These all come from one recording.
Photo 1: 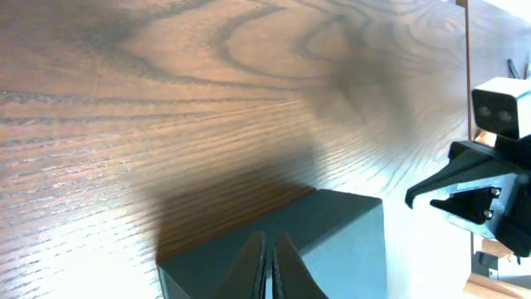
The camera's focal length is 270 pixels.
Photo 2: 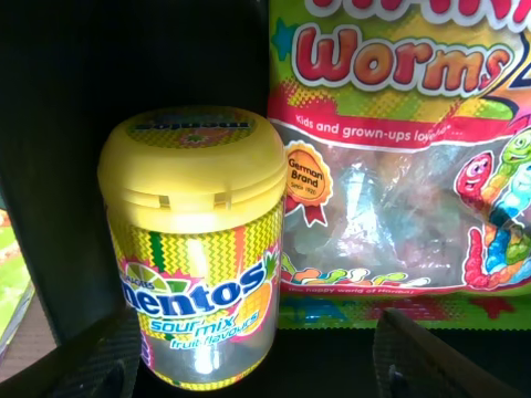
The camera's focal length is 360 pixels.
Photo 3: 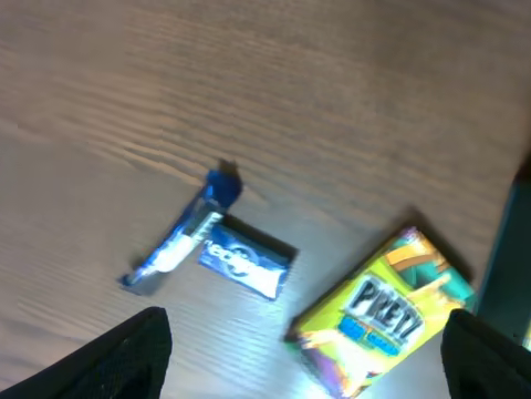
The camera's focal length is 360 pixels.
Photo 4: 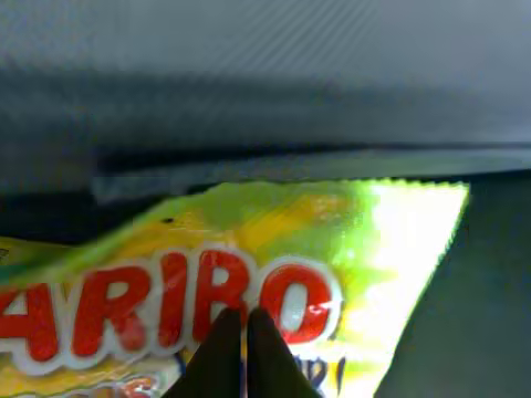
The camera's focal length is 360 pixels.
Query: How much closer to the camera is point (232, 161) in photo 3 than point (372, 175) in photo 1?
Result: 3.7 in.
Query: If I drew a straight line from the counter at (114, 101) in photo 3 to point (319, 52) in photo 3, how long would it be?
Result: 7.8 in.
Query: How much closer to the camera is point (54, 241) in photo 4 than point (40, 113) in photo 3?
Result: 11.2 in.
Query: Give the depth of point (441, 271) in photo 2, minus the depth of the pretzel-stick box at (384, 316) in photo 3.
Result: -5.3 in.
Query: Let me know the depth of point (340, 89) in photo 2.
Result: 4.3 in.
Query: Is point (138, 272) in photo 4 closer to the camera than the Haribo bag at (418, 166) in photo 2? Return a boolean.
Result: True
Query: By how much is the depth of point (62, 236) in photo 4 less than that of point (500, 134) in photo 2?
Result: 1.3 in.
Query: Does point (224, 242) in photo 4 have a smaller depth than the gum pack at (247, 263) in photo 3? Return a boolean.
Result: True
